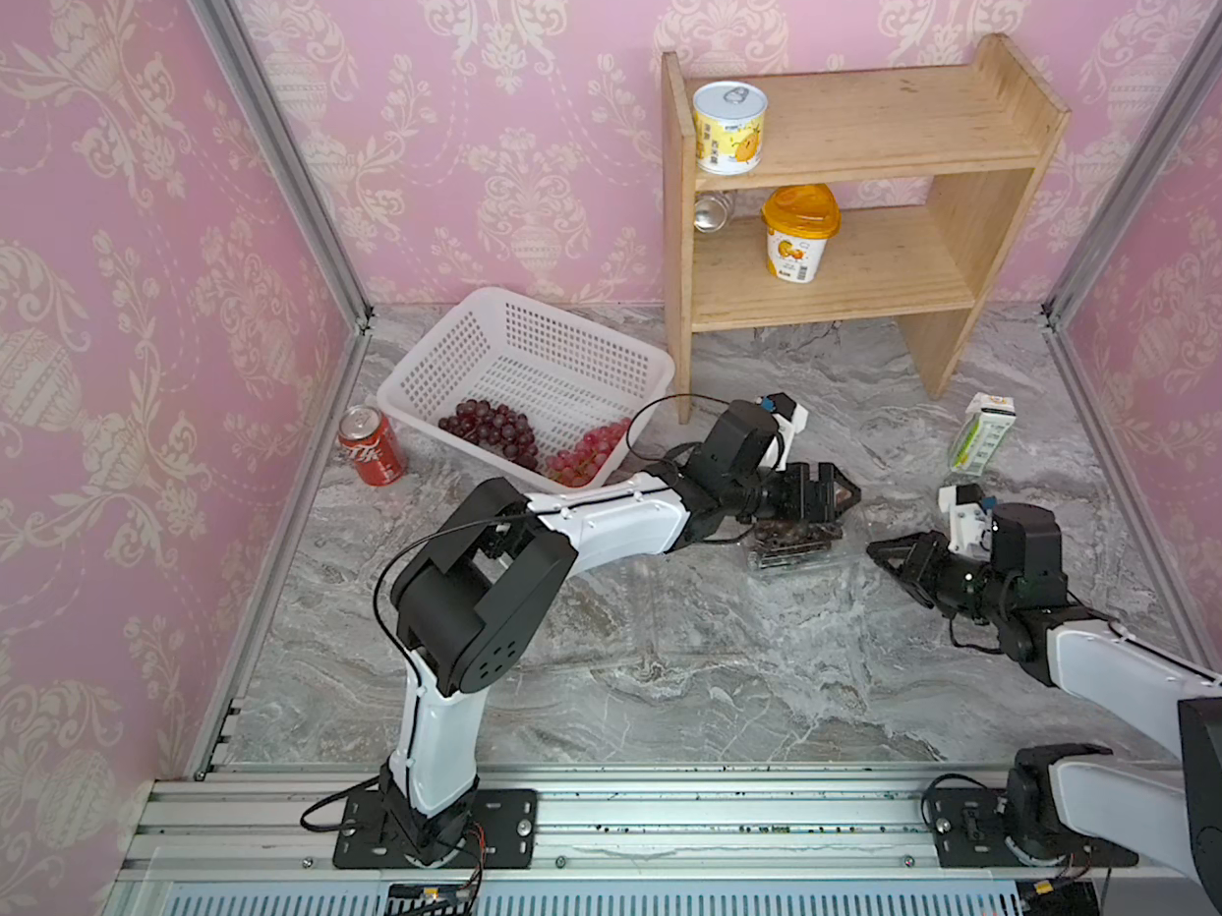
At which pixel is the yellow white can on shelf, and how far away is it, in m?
(728, 134), 0.722 m
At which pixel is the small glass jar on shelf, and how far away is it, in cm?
(713, 208), 96.4 cm
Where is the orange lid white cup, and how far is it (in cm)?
(799, 220), 89.5 cm
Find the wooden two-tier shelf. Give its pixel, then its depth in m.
(888, 198), 1.095 m
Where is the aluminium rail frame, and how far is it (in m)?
(838, 848), 0.746 m
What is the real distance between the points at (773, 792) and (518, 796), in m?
0.273
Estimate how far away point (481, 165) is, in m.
1.054
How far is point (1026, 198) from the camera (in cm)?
82.2
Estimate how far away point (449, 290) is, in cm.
123.3
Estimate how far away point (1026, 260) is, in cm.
118.8
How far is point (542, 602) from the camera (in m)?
0.518
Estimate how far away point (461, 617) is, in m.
0.502
